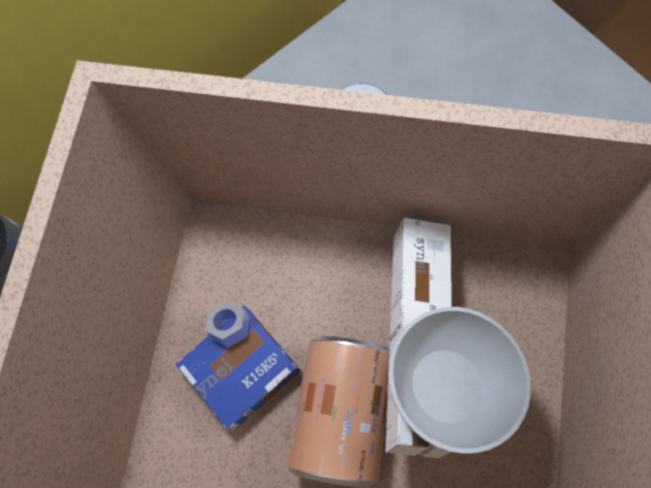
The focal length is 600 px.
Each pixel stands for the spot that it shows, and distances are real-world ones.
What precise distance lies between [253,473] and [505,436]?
234 mm

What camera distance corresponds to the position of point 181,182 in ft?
1.837

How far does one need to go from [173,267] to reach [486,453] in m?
0.335

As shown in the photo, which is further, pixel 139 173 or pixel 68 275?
pixel 139 173

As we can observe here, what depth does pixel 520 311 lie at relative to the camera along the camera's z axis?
544 mm

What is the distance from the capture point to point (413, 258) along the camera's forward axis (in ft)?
1.633

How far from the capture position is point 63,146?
0.386 metres

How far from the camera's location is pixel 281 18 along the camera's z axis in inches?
40.77

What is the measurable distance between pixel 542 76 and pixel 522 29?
61 mm

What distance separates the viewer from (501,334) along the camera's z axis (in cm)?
43.2

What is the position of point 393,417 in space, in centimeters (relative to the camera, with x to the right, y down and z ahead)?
(5.1, 13.0, 44.5)

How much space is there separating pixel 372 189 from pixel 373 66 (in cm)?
20.3

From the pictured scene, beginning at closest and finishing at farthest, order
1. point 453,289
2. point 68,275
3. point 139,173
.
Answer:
point 68,275, point 139,173, point 453,289

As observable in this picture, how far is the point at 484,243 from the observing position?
56.5 cm

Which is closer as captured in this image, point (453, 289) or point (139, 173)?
point (139, 173)

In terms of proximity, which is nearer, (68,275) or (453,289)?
(68,275)

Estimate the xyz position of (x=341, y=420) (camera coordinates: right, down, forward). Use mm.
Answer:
(12, 136, 459)

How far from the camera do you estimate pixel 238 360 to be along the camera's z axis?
1.723 ft

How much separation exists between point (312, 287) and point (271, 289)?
3.9 centimetres

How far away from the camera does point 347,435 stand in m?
0.457

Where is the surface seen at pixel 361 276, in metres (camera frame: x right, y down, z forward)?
(0.035, 0.031, 0.567)

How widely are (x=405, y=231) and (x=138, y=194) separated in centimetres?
22.2

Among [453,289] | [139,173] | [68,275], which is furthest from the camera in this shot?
[453,289]
